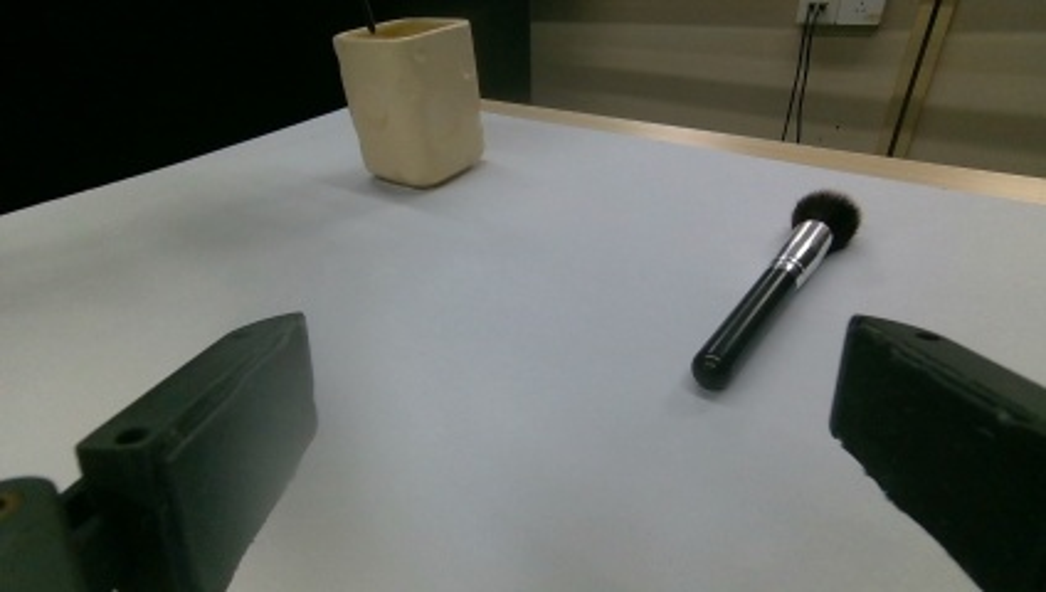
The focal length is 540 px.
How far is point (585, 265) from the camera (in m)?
0.30
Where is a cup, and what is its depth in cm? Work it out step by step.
Pixel: (410, 99)
Endpoints: (351, 114), (477, 91)
Size in pixels = √((477 - 351)² + (114 - 91)²) = 128 px
Actual size ≈ 9.6 cm
Depth = focal length · actual size / size in pixels = 540 · 9.6 / 128 = 40.5 cm
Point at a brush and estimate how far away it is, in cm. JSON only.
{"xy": [770, 289], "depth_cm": 24.6}
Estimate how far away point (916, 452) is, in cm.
7.2
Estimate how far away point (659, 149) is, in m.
0.44
